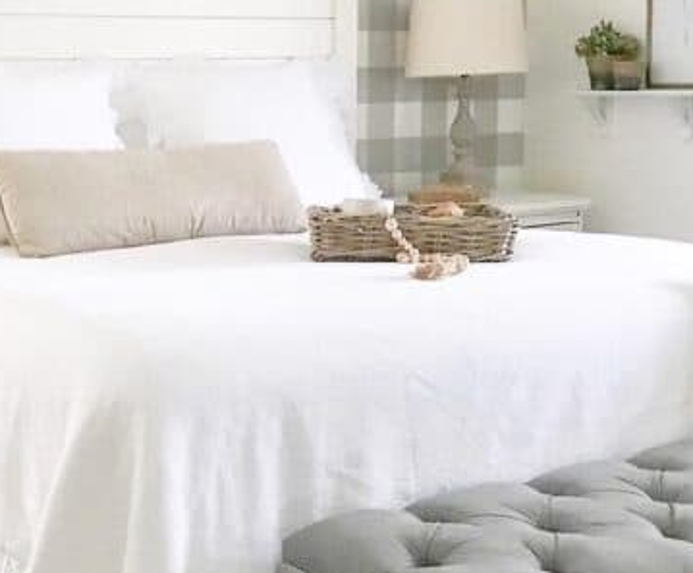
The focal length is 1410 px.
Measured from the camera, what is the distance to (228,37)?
14.1 feet

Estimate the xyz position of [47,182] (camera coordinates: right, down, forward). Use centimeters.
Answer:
(-66, -23, 307)

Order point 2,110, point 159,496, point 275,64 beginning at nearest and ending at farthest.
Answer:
point 159,496, point 2,110, point 275,64

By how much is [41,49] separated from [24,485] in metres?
2.01

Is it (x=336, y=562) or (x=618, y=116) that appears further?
(x=618, y=116)

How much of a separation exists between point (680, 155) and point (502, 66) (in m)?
0.64

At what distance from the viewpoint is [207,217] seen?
10.7 feet

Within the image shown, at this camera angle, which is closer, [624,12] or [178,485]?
[178,485]

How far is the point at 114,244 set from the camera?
308cm

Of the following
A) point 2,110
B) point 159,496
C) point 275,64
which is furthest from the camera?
point 275,64

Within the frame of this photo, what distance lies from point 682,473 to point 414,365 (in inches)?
19.0

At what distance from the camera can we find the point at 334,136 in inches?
161

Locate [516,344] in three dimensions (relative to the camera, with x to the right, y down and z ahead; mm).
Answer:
(278, 96, 2370)

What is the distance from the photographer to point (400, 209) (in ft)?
10.2

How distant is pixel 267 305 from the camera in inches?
91.1

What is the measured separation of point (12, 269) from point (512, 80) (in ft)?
9.16

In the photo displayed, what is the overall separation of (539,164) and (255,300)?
9.66ft

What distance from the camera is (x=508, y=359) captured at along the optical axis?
2345mm

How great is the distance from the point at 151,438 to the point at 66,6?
7.55ft

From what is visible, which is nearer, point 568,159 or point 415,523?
point 415,523

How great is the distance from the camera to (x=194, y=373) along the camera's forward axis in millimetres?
2017

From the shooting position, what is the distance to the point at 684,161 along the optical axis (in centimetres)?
462

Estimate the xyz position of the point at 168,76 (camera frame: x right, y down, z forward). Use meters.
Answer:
(-0.49, -0.58, 3.86)
